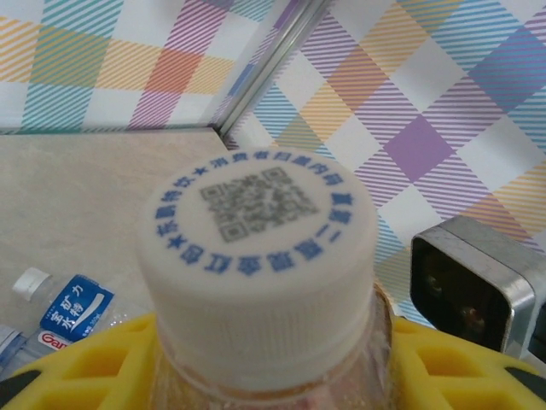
Is the breadth of the white cap smaller than 2.5 cm?
nope
From where this photo was taken, how far away is the white cap (cm)? A rough figure will do.
6 cm
